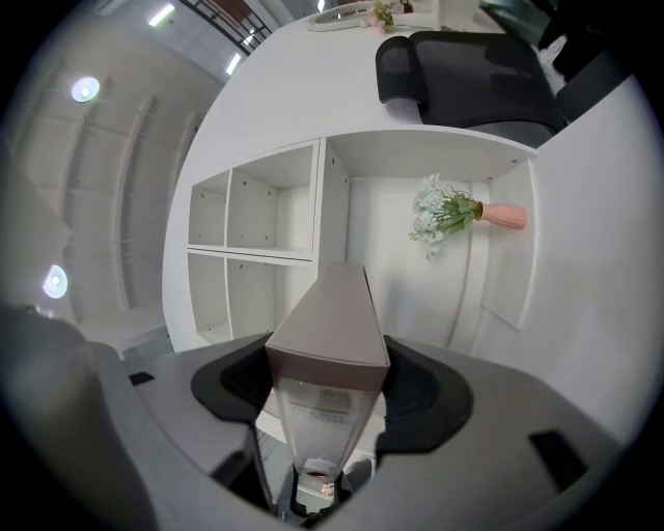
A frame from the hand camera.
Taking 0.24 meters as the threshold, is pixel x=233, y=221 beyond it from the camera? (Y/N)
Y
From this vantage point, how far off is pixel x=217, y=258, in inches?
Its depth is about 28 inches.
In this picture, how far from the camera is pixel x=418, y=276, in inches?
Around 19 inches.
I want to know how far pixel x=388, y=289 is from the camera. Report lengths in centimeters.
Roughly 53 centimeters from the viewpoint.
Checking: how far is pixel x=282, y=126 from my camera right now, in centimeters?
Estimated at 58 centimeters.
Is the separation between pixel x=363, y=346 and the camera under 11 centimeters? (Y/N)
Y
